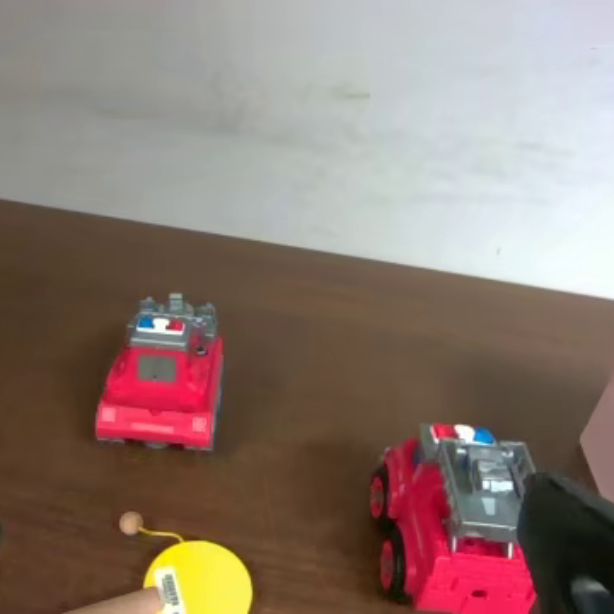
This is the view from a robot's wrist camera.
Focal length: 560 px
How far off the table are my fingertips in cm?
Around 16.9 centimetres
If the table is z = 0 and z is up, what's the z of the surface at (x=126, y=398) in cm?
Around 3.9 centimetres
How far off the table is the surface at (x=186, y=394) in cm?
Around 4.6 centimetres
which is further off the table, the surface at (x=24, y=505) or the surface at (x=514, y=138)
The surface at (x=514, y=138)
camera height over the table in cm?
Around 24.5 centimetres
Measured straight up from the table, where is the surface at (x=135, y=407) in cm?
Around 3.3 centimetres
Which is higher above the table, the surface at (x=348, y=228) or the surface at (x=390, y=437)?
The surface at (x=348, y=228)
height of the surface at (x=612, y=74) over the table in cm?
Around 21.4 centimetres
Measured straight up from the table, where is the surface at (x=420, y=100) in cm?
Around 17.0 centimetres
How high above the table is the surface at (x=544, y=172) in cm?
Around 11.9 centimetres
